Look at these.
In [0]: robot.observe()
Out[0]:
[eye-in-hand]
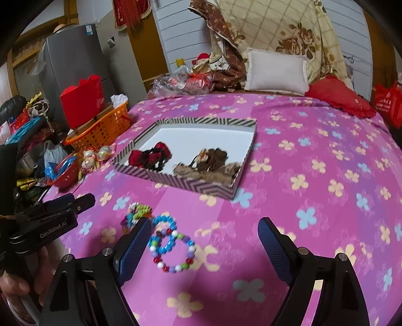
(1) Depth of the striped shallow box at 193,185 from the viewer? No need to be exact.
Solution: 26 centimeters.
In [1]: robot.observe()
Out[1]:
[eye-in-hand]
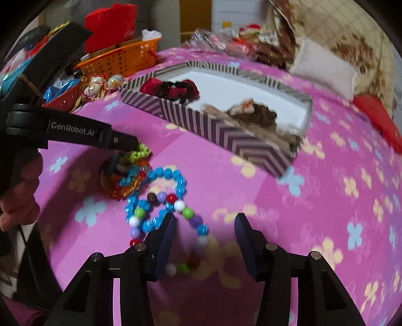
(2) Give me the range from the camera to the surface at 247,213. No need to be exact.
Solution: 13 centimeters.
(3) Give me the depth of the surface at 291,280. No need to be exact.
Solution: 9 centimeters.
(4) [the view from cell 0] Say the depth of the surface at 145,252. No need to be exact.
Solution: 21 centimeters.
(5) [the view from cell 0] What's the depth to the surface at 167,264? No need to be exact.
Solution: 19 centimeters.
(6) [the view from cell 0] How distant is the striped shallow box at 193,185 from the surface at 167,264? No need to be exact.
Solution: 13 centimeters.
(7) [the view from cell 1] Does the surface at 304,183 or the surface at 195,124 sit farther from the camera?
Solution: The surface at 195,124.
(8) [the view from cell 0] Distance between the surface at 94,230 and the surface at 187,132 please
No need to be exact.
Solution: 36 centimeters.
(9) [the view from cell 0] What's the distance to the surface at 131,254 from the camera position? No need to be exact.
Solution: 7 centimeters.
